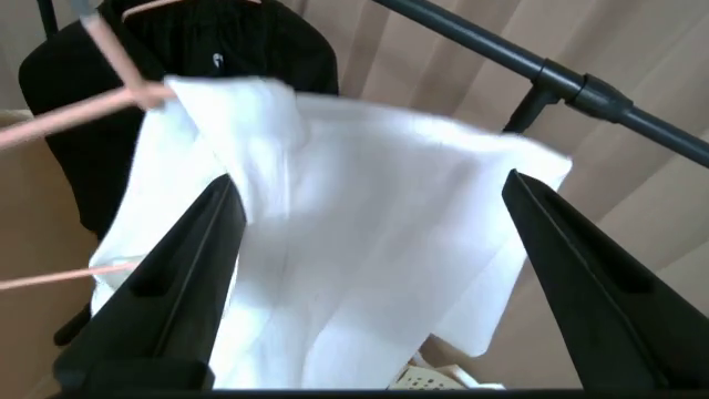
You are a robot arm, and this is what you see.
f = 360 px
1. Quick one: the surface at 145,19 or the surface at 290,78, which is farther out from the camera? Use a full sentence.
Looking at the surface at 290,78 and the surface at 145,19, the one further back is the surface at 290,78.
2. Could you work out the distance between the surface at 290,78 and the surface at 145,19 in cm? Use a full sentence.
The surface at 145,19 lies at a distance from the surface at 290,78 of about 20.9 centimetres.
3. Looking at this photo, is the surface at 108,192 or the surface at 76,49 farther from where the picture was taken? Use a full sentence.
Of the surface at 108,192 and the surface at 76,49, the more distant from the viewpoint is the surface at 108,192.
